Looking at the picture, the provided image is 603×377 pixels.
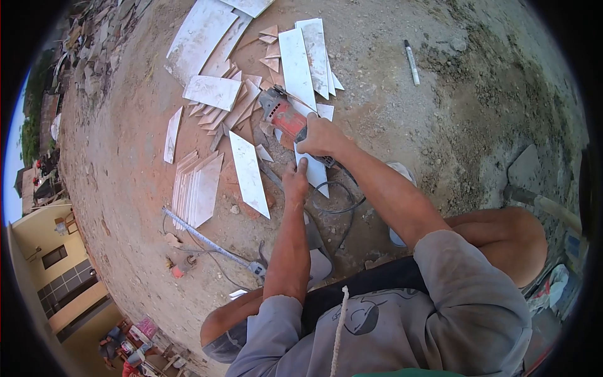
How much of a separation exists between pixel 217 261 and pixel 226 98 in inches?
25.82

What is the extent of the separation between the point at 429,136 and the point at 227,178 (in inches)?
24.24

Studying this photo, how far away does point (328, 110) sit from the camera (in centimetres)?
48.8

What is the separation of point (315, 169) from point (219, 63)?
49.8cm

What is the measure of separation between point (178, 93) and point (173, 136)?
0.187 meters

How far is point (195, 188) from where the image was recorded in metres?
0.612

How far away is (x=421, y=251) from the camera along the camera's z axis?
8.72 inches

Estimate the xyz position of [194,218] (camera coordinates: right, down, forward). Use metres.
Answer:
(-0.410, 0.097, 0.658)

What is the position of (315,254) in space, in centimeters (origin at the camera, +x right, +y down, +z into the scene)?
(4.2, 18.1, 54.8)

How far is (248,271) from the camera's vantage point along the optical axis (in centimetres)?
69.7

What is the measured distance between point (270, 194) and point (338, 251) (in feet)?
0.929

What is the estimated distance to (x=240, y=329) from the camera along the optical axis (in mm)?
293

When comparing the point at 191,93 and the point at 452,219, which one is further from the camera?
the point at 191,93

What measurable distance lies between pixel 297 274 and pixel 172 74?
2.858 ft

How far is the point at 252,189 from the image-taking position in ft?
1.808

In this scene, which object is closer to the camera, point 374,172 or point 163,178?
point 374,172

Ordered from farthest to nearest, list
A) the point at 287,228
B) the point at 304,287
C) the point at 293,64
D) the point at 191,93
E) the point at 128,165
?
the point at 128,165
the point at 191,93
the point at 293,64
the point at 287,228
the point at 304,287

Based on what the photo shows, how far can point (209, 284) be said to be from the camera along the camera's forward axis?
2.644ft

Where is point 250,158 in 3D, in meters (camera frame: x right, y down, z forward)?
(-0.147, -0.099, 0.537)

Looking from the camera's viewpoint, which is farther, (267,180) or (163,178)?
(163,178)

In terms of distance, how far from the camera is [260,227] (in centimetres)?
64.6

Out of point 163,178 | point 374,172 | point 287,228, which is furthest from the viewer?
point 163,178

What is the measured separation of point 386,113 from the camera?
45.6 centimetres
